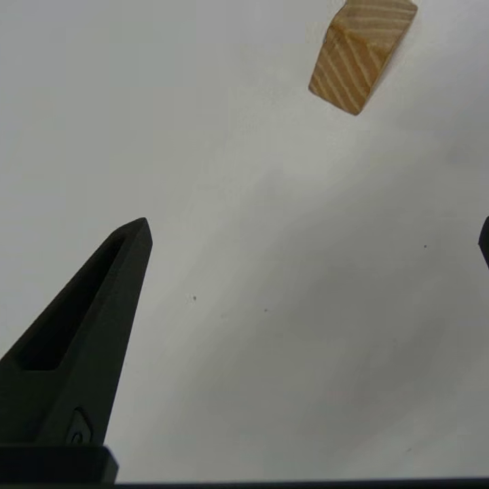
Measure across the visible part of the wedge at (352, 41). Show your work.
Actual size ≈ 2.6 cm
Opposite edges: (328, 28), (389, 62)
Size in the image = √((389 − 328)² + (62 − 28)²) = 70 px
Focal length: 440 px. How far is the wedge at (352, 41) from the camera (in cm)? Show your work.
Depth = focal length × actual size / size in the image = 440 × 2.6 / 70 = 16.3 cm
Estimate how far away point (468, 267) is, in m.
0.199
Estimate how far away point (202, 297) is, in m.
0.230
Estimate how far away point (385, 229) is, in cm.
20.2
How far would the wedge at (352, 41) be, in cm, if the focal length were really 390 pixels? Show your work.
Depth = focal length × actual size / size in the image = 390 × 2.6 / 70 = 14.5 cm
